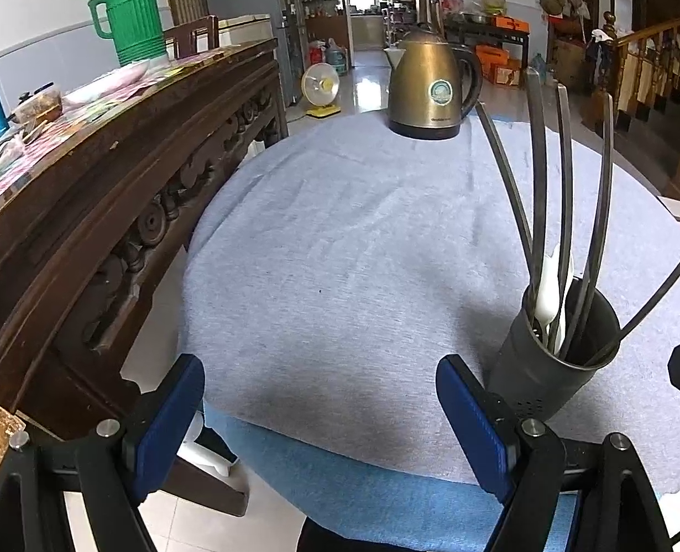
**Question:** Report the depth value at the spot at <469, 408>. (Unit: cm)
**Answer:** 8.4 cm.

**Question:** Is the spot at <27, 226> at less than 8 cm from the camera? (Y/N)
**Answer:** N.

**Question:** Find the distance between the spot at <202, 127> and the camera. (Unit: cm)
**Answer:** 44.4 cm.

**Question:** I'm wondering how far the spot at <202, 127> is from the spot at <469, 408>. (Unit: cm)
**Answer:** 50.4 cm.

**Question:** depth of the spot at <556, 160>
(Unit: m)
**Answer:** 0.530 m.

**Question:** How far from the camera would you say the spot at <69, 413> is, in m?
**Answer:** 0.211 m.

